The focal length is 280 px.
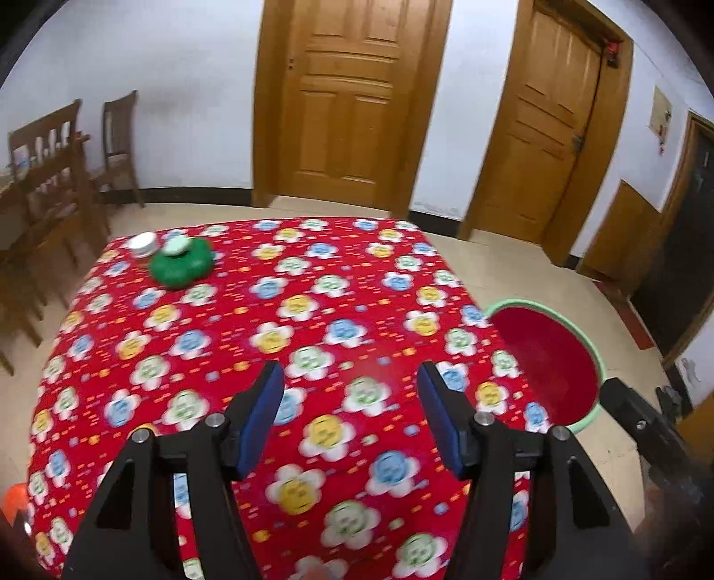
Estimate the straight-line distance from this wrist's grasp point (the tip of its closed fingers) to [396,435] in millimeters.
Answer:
111

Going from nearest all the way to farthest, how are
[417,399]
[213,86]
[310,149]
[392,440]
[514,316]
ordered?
1. [392,440]
2. [417,399]
3. [514,316]
4. [213,86]
5. [310,149]

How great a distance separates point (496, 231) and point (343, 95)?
4.747 feet

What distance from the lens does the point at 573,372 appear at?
0.35 m

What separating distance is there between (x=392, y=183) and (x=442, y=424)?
178.0 cm

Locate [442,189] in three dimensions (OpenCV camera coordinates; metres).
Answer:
(0.525, -0.621, 1.479)

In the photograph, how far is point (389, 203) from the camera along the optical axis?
176.2 centimetres

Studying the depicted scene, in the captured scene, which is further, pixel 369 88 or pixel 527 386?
pixel 369 88

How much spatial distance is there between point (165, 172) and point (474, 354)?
2.09 metres

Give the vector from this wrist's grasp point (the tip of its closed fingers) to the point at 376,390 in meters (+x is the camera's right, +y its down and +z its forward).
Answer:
(0.020, 0.049, 0.100)

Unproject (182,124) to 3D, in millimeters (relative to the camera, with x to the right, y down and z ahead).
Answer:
(-1087, -1081, 1236)

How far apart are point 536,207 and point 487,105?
0.97 meters

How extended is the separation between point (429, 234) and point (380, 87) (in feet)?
3.19

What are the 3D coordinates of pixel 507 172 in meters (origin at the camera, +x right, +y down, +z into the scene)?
(1.058, -0.845, 1.541)

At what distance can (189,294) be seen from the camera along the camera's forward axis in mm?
286

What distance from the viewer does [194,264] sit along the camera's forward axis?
0.977 ft

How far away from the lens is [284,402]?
0.21 metres

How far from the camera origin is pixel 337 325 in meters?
0.28

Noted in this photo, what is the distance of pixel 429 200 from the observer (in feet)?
5.04

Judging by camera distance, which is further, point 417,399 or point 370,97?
point 370,97

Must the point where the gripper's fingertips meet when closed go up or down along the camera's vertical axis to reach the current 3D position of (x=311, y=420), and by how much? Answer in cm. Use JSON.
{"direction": "down", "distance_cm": 6.5}

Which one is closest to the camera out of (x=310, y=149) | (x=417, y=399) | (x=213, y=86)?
(x=417, y=399)

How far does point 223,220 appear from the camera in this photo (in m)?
1.49

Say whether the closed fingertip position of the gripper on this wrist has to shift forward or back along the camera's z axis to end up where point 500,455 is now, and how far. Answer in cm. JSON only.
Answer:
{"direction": "back", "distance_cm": 7.4}

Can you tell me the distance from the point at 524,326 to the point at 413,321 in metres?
0.27

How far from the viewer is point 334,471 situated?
0.564 feet

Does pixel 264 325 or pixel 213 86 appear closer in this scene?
pixel 264 325
